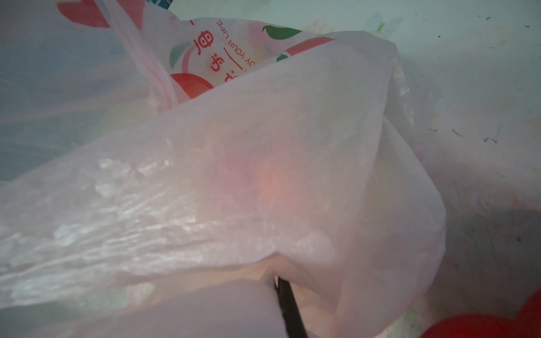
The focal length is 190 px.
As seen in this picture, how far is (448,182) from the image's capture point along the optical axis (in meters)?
0.18

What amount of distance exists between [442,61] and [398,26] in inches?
3.11

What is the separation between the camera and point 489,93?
193 mm

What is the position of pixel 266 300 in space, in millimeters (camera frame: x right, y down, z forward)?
(-2, 47, 76)

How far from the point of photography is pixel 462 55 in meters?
0.21

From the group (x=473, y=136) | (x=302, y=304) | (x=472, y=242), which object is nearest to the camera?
(x=302, y=304)

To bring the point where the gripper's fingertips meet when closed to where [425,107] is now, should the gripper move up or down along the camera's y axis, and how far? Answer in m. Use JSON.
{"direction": "up", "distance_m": 0.119}

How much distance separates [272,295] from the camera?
78 mm

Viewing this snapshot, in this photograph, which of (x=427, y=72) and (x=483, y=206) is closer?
(x=483, y=206)

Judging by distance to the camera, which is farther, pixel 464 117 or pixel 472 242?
pixel 464 117

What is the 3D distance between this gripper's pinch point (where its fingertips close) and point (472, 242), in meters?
0.18

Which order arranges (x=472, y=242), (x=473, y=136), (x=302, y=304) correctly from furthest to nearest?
1. (x=473, y=136)
2. (x=472, y=242)
3. (x=302, y=304)

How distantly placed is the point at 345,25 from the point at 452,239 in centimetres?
29.8

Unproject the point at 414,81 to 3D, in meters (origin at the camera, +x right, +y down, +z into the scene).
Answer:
(0.170, -0.101, 0.224)

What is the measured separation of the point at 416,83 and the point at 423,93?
0.01 meters

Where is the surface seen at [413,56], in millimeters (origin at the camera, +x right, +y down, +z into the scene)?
(177, -136, 235)

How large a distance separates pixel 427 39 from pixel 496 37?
6.2 cm

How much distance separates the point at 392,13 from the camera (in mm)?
268

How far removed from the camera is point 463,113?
195 mm

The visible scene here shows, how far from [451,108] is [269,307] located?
257 mm

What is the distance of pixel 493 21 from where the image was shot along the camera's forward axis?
216 millimetres

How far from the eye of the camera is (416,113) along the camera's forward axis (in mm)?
211

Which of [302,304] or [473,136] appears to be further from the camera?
[473,136]

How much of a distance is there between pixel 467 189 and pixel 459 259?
59 millimetres

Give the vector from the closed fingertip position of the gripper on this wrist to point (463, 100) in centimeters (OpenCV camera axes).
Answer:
(20.2, -12.3, 10.4)

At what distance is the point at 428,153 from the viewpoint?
194mm
